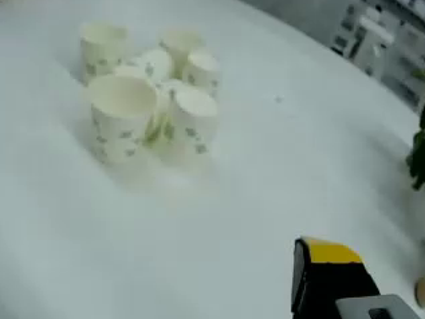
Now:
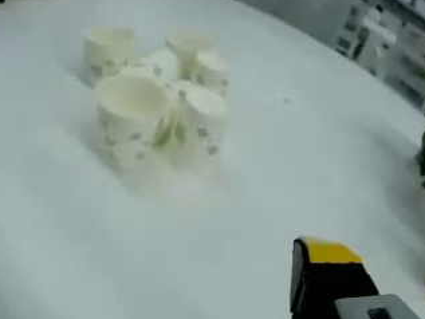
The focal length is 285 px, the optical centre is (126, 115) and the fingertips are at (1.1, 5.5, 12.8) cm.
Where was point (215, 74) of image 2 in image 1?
[206, 74]
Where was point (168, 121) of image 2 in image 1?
[157, 120]
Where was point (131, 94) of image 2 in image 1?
[122, 94]
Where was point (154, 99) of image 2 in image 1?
[144, 99]
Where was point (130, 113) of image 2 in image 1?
[120, 112]
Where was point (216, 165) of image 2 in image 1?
[207, 163]
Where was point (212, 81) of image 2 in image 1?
[203, 81]
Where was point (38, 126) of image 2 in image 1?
[33, 123]
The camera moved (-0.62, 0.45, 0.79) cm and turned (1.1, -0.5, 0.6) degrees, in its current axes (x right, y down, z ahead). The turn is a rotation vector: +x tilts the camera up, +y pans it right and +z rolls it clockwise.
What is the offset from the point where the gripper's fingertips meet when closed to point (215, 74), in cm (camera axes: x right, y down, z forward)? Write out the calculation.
Match in image 1: (206, 74)
Lens distortion: small
Without the rotation = (206, 74) rotated by (-1.1, 0.5, -0.6) degrees = (208, 79)
Disparity in x = 208 - 215 = -7 px, too small to triangulate
Depth ≈ 35.0 cm
Right of the camera ≈ 11.4 cm
Down from the camera ≈ -5.3 cm
Offset = (right, down, depth) - fingertips = (11.4, -5.3, 35.0) - (1.1, 5.5, 12.8) = (10.3, -10.8, 22.2) cm
If I closed now, would that point be between the fingertips? no
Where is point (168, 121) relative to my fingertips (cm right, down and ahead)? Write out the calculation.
Match in image 1: (157, 120)
Lens distortion: small
Without the rotation = (157, 120) rotated by (-1.1, 0.5, -0.6) degrees = (160, 125)
Disparity in x = 160 - 168 = -8 px, too small to triangulate
Depth ≈ 31.2 cm
Right of the camera = (x - centre x) * depth / focal length = (168 - 126) * 31.2 / 285 = 4.6 cm
Down from the camera = (y - centre y) * depth / focal length = (121 - 115) * 31.2 / 285 = 0.7 cm
Offset = (right, down, depth) - fingertips = (4.6, 0.7, 31.2) - (1.1, 5.5, 12.8) = (3.5, -4.8, 18.4) cm
If I closed now, would that point be between the fingertips? no
